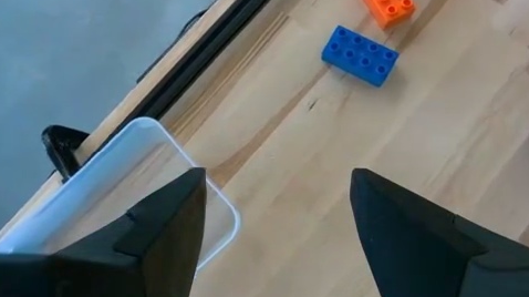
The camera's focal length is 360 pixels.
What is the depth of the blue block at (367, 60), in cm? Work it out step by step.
True size ~ 6.2 cm
Opposite edges: (329, 42), (390, 71)
Size in the image = sqrt((390 - 329)**2 + (71 - 42)**2) = 68 px
Distance = focal length * true size / size in the image = 360 * 6.2 / 68 = 32.8 cm
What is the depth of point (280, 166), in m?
0.342
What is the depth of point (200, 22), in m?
0.374
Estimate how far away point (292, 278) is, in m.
0.320
